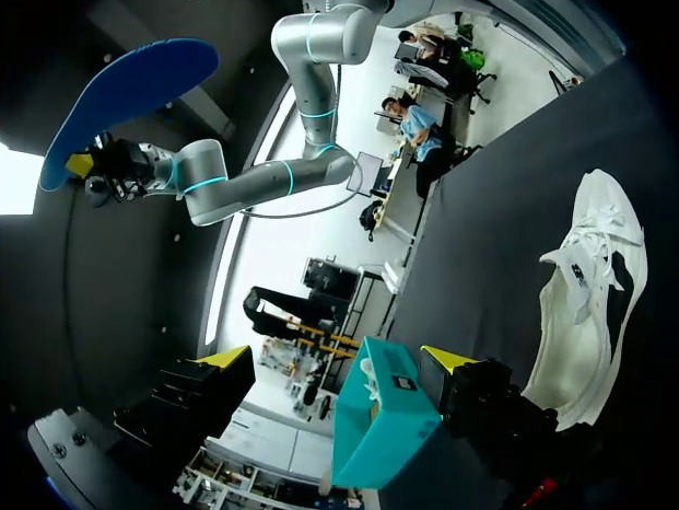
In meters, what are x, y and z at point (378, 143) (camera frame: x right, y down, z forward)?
(0.587, -1.659, 3.137)

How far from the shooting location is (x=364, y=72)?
3058mm

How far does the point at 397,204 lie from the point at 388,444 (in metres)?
2.810

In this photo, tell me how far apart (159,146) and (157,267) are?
1612mm

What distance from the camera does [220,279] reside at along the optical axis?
9.642 feet

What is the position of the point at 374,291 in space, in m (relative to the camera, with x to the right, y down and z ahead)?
(0.492, 0.513, 3.194)

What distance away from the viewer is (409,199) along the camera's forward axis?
288.3 cm

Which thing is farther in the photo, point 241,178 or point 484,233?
point 484,233

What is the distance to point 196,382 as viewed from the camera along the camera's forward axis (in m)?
0.058

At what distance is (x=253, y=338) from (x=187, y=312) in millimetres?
1145

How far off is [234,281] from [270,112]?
2.617 m

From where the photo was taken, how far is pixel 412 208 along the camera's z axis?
9.586ft

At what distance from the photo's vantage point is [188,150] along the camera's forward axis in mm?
346

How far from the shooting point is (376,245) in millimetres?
3188

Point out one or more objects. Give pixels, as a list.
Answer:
- shoe (590, 301)

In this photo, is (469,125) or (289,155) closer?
(469,125)

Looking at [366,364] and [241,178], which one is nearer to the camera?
[241,178]

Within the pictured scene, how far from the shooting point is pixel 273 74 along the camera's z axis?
2.733 metres
